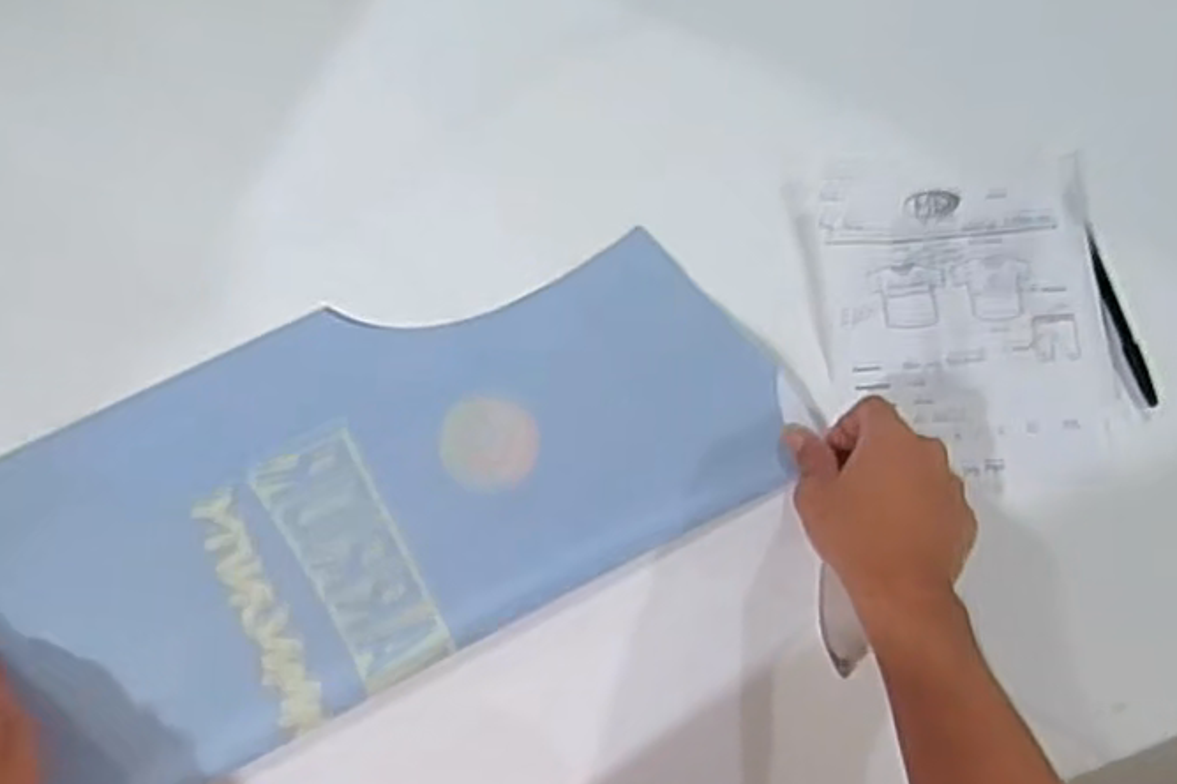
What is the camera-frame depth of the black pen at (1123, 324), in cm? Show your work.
Edge pixels: (1088, 233), (1156, 408)
Physical size across the view ≈ 11.8 cm
Size in pixels = √((1156 - 1088)² + (408 - 233)²) = 188 px
Focal length ≈ 1070 px
Depth = focal length × physical size / size in pixels = 1070 × 11.8 / 188 = 67.2 cm
